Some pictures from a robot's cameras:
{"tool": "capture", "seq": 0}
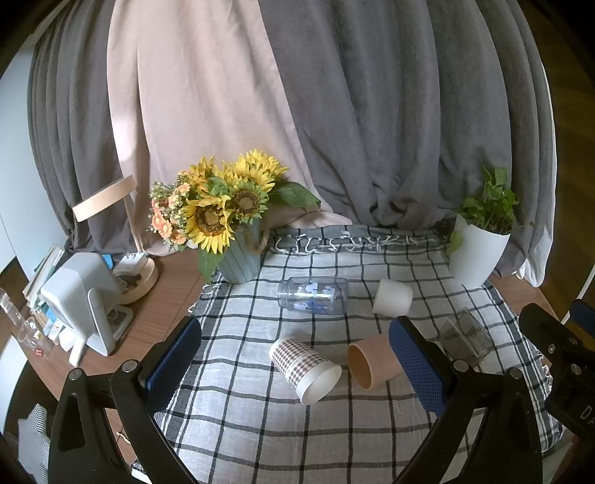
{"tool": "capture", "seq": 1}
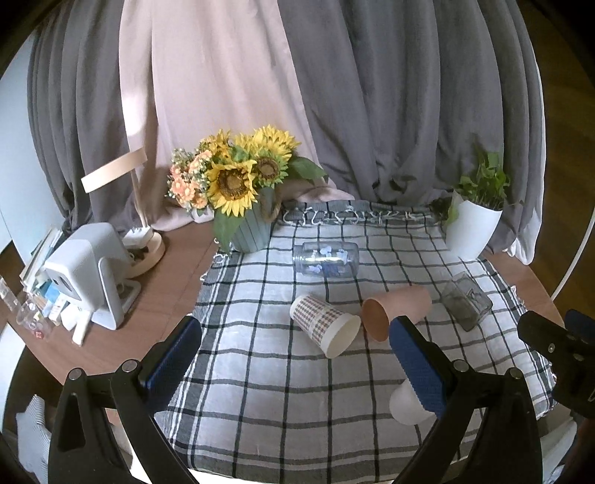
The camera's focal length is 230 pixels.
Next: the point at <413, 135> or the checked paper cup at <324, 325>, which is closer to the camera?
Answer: checked paper cup at <324, 325>
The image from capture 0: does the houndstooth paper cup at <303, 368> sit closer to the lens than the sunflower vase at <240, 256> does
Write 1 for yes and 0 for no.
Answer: 1
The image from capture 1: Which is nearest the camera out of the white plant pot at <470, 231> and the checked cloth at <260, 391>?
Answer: checked cloth
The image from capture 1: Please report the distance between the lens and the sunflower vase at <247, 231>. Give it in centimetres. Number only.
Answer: 49.1
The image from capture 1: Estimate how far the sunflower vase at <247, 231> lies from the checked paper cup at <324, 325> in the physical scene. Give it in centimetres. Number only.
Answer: 28.2
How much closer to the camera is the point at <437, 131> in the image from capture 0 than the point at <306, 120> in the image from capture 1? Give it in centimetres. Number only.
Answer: 17.9
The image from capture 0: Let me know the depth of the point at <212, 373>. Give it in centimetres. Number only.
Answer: 31.2
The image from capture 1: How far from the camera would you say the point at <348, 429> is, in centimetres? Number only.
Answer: 21.7
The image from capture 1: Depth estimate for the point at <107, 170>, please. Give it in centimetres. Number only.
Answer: 27.6
